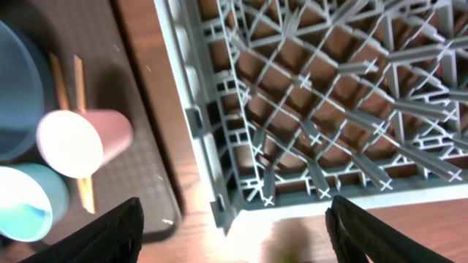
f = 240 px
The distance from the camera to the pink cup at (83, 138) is 10.2 inches.
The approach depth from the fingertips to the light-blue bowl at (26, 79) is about 10.8 inches.
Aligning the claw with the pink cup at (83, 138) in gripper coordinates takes 6.5 inches left and 1.8 inches down.
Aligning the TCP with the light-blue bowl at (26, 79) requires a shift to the left.
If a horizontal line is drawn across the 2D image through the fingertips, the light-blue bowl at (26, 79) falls above it.
